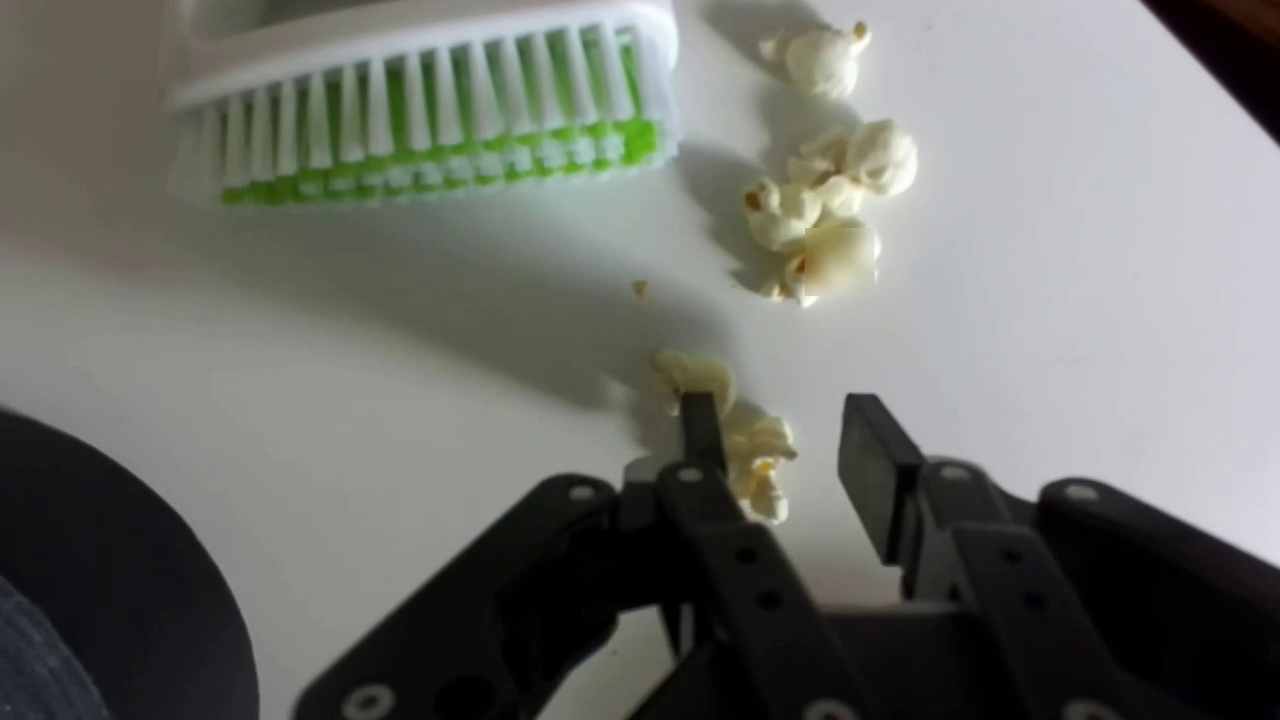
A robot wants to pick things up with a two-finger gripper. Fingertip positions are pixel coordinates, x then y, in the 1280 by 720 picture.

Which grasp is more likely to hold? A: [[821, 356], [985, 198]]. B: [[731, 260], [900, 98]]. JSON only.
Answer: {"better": "B", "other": "slips"}

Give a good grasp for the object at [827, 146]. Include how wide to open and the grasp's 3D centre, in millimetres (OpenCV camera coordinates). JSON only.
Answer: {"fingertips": [[712, 167], [921, 251]], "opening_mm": 55, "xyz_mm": [42, -37, 176]}

